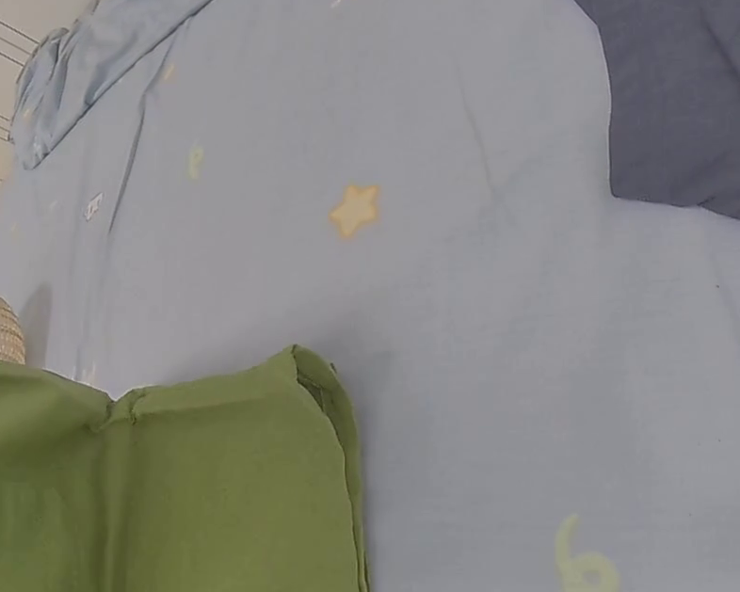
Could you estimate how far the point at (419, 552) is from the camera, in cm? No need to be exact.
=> 19
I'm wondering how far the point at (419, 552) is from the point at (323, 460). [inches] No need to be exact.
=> 3
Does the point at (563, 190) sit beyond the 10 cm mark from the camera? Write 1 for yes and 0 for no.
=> 1
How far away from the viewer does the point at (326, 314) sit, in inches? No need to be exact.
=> 11
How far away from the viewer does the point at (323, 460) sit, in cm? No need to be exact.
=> 23
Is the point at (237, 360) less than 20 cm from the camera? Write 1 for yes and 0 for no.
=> 0
